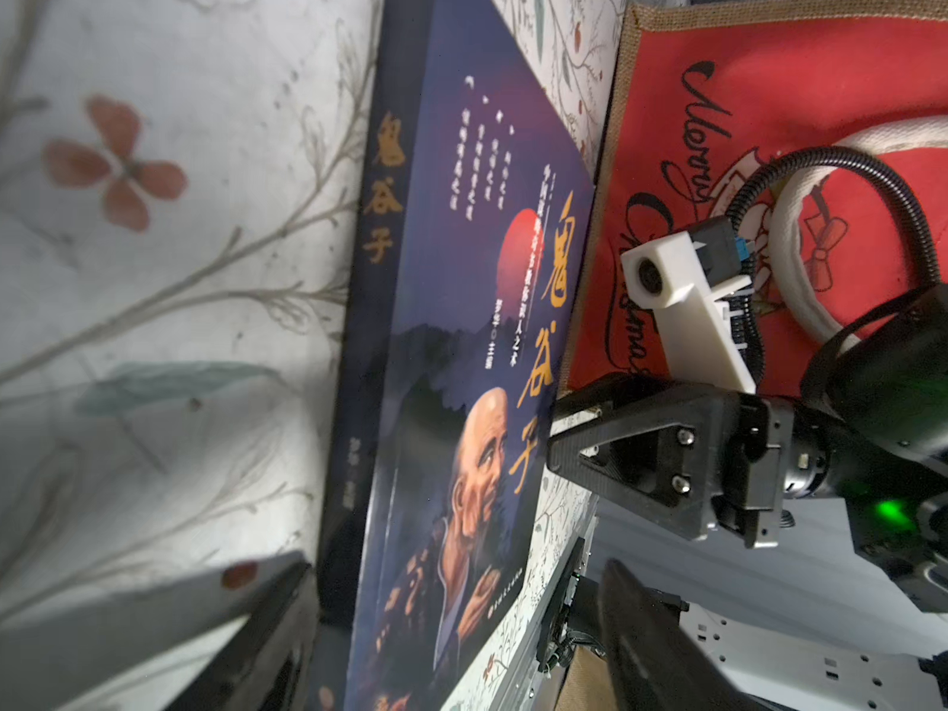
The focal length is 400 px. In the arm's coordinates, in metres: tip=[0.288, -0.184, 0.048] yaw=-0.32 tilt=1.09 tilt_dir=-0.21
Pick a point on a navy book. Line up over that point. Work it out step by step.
Navy book: pixel (474, 211)
Going straight down, the gripper lands at: (390, 548)
Offset right in the picture ≈ 0.044 m
Offset up in the picture ≈ 0.076 m
Picture right, in the arm's axes = (cos(yaw), sin(yaw)) = (cos(-0.32), sin(-0.32)) = (0.949, -0.315)
Picture up, in the arm's axes = (-sin(yaw), cos(yaw)) = (0.315, 0.949)
Move = offset right × picture right + offset up × picture up = 0.044 × (0.949, -0.315) + 0.076 × (0.315, 0.949) = (0.066, 0.058) m
Goal = tip + move = (0.288, -0.184) + (0.066, 0.058) = (0.354, -0.126) m
Distance to move = √(0.066² + 0.058²) = 0.088 m
Already lined up (within 0.02 m)? 0.088 ≥ 0.02, so no
